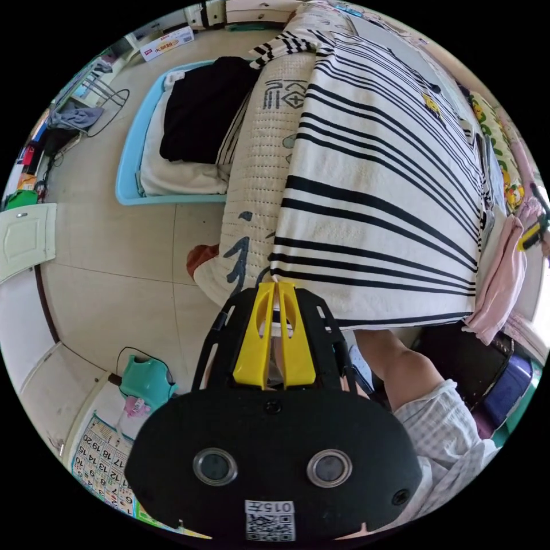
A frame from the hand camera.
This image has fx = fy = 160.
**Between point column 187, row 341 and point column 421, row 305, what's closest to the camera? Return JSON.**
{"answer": "point column 421, row 305"}

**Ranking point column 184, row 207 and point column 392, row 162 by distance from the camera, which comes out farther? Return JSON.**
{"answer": "point column 184, row 207"}

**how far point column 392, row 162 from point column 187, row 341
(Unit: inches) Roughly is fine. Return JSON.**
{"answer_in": 38}

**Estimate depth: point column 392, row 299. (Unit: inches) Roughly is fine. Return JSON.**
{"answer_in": 7}

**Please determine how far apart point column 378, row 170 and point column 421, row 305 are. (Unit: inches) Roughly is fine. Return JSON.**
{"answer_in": 9}

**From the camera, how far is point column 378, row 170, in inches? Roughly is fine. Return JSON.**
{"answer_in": 5}

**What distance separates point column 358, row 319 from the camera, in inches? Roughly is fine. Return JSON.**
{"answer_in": 7}

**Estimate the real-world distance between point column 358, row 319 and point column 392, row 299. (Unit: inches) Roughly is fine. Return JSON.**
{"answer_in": 2}

